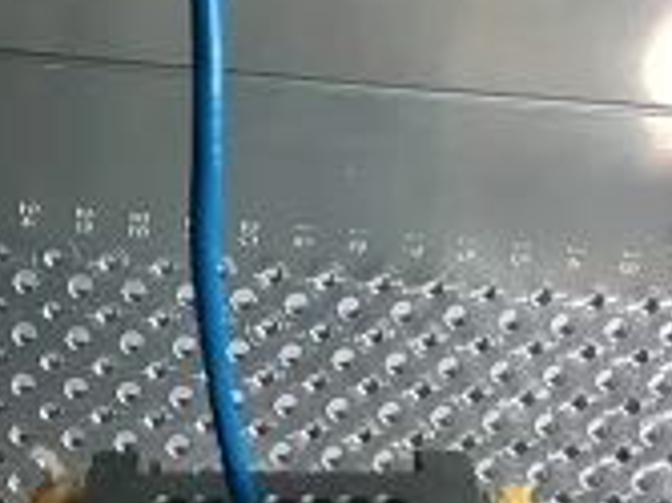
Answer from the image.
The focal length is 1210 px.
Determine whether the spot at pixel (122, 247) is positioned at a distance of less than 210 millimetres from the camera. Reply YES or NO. NO.
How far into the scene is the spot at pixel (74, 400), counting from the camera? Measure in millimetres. About 449 millimetres.
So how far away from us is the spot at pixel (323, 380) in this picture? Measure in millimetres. About 456 millimetres.
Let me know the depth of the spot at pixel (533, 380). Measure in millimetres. About 460 millimetres.
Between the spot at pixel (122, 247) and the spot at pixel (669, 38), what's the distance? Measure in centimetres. About 20.5 centimetres.
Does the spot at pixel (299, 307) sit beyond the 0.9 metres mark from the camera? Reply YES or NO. NO.
